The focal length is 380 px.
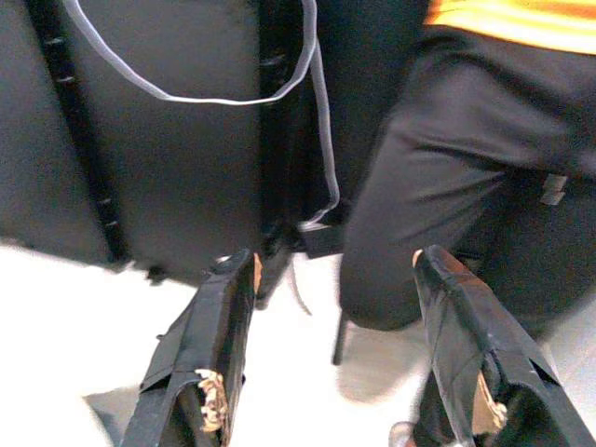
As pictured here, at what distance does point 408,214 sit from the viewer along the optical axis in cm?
43.6

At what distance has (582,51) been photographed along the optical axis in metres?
0.383

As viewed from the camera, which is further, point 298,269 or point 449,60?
point 298,269

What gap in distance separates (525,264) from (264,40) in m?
0.523

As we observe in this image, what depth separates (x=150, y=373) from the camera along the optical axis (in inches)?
2.63

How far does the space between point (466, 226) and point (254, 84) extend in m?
0.423

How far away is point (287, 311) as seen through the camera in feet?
3.486

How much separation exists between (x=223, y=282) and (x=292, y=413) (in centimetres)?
86.9

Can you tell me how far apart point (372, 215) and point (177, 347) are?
1.332ft

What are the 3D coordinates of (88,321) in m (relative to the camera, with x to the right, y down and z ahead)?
(-0.565, 0.281, 1.006)

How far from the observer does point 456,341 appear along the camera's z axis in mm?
76

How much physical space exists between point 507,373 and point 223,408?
49 mm

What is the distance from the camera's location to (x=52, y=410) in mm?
420

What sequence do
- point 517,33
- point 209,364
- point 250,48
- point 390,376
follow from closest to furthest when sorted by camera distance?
1. point 209,364
2. point 517,33
3. point 250,48
4. point 390,376

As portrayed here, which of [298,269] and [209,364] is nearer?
[209,364]

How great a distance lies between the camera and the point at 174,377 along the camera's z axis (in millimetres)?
62

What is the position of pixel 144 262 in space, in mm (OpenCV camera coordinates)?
(-446, 130, 1094)

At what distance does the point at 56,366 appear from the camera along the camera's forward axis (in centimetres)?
90.5

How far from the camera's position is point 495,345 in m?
0.066

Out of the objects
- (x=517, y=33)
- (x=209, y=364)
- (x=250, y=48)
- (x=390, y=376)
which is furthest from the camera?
(x=390, y=376)

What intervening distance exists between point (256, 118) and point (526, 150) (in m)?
0.448

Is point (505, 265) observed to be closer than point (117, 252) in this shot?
Yes

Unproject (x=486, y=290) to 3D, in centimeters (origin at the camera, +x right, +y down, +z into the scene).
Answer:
(4.1, 1.6, 8.0)
